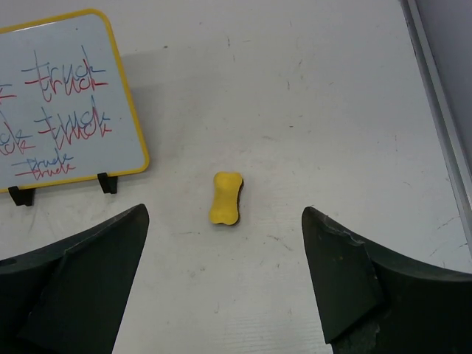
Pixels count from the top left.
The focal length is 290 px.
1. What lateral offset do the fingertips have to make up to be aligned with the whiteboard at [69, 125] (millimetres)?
Left 226 millimetres
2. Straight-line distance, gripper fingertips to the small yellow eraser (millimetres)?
Approx. 245 millimetres
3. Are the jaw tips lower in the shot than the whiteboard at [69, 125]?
Yes
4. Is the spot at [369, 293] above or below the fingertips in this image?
Below
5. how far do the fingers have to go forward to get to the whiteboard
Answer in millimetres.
Approx. 228 millimetres
